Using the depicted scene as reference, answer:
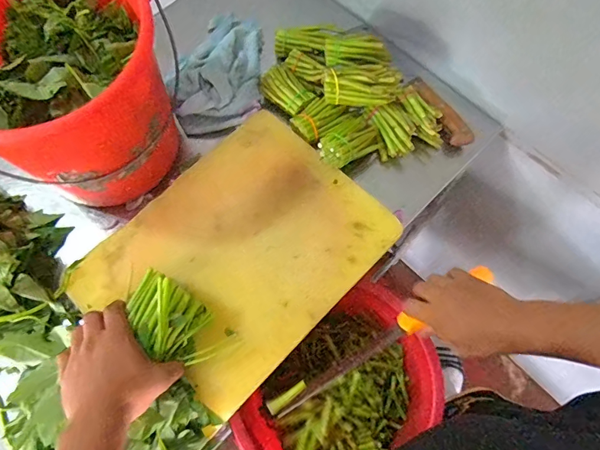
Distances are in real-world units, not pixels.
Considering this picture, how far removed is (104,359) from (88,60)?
1.159ft

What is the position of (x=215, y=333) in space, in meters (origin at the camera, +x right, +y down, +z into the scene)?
(-0.113, 0.146, 0.578)

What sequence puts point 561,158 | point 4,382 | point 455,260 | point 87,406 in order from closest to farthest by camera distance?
point 87,406, point 4,382, point 561,158, point 455,260

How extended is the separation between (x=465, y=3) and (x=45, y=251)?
2.321 feet

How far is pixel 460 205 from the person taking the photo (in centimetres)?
94.7

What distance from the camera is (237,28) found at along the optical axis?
733 millimetres

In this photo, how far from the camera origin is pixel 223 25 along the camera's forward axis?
0.753m

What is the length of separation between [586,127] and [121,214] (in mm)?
696

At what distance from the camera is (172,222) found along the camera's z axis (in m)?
0.630

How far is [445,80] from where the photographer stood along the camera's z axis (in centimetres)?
74.5

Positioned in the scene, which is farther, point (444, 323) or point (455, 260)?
point (455, 260)

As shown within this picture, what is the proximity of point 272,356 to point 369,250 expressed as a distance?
20.0 cm

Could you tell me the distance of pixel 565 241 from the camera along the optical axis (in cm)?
80.0

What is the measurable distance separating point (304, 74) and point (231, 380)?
47.9cm

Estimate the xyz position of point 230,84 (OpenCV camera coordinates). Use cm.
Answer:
(-11.2, -22.7, 69.5)

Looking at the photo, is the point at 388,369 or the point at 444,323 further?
the point at 388,369

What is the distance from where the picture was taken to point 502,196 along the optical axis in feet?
2.769

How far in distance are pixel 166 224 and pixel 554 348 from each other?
1.664 ft

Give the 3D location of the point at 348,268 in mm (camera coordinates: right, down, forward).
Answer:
(69, 61, 611)

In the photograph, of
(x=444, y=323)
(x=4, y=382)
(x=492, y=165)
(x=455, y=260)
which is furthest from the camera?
(x=455, y=260)

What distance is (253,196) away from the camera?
652 millimetres

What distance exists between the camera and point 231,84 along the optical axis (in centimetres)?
69.5

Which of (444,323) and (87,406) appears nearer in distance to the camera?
(87,406)
